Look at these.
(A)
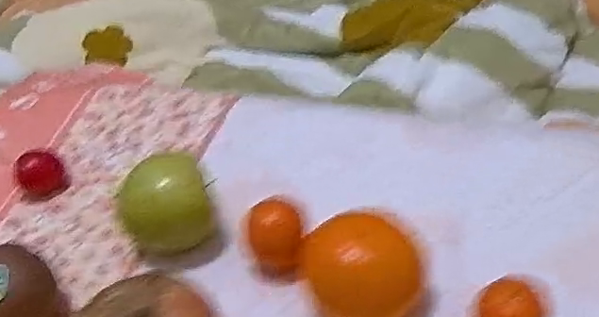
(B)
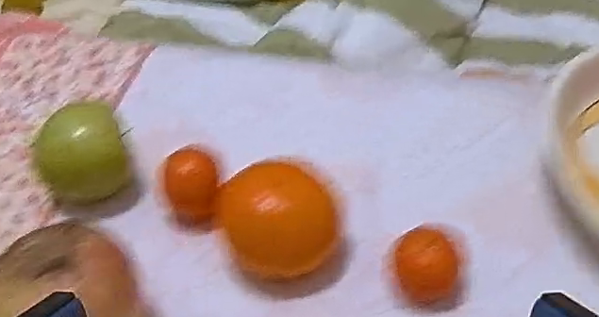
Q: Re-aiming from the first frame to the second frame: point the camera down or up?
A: Down
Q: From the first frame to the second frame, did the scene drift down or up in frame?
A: Up
